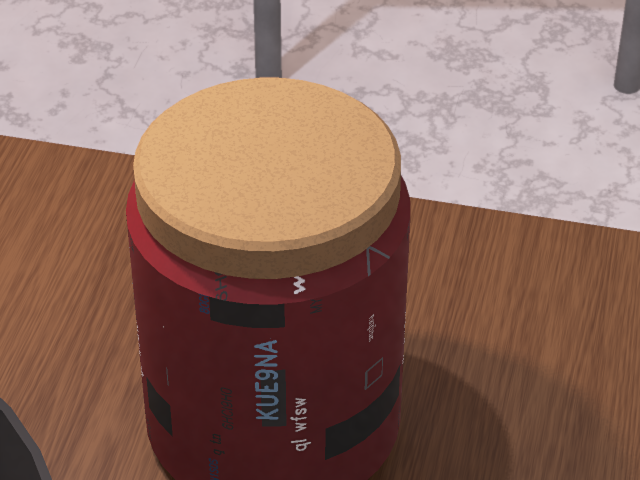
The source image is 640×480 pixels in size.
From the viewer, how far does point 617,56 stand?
1914mm

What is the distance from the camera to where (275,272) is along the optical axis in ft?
1.686

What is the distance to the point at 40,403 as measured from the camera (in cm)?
62.6

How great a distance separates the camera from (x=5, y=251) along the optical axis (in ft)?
2.245

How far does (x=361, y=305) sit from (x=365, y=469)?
0.260 feet

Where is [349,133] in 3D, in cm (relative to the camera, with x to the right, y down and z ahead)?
(0.9, -3.3, 54.5)

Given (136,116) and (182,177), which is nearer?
(182,177)

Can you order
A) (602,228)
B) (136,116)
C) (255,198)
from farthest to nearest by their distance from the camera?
(136,116) > (602,228) > (255,198)

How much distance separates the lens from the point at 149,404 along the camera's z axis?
0.586 metres

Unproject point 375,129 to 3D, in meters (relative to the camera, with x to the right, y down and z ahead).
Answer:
(0.017, -0.034, 0.546)

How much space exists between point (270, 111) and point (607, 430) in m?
0.171

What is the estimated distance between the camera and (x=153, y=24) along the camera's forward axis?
6.415 ft

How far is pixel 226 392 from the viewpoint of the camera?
546mm

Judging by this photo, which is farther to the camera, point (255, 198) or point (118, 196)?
point (118, 196)

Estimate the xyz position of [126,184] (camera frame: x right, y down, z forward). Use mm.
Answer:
(-78, -22, 714)

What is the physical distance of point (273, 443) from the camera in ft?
1.836

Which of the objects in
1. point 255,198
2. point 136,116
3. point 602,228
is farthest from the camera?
point 136,116

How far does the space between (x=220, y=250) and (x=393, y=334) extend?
3.03 inches

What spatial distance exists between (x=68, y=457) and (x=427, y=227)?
17.5cm

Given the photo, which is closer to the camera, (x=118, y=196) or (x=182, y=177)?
(x=182, y=177)

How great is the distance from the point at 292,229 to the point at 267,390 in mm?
59

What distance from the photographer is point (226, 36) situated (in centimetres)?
193.9

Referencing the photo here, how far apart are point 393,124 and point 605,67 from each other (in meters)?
0.251
